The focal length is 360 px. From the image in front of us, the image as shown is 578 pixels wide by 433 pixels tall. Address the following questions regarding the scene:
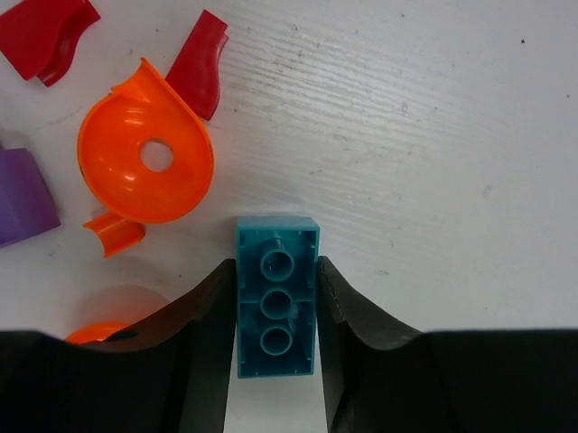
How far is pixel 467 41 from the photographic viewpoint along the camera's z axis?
0.499ft

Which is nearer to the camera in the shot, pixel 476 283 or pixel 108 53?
pixel 108 53

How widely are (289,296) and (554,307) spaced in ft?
0.502

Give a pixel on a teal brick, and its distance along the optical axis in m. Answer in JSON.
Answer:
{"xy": [276, 299], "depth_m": 0.142}

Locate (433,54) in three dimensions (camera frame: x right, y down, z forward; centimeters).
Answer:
(6.1, -7.0, 15.1)

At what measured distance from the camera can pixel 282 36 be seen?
0.461ft

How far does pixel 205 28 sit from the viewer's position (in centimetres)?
12.2

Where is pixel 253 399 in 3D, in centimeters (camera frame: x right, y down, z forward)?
(-1.8, 8.8, 17.3)

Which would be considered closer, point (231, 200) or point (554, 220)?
point (231, 200)

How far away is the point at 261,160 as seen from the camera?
0.490 ft

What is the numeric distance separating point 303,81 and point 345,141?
30 millimetres

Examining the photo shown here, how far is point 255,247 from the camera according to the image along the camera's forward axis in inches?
5.47

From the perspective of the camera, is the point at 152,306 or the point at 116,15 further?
the point at 152,306

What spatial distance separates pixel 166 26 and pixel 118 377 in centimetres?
12.9

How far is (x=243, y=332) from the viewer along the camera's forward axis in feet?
0.467

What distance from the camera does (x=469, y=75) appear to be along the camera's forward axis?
0.155 meters

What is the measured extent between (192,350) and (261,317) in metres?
0.068

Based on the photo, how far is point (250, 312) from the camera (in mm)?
142
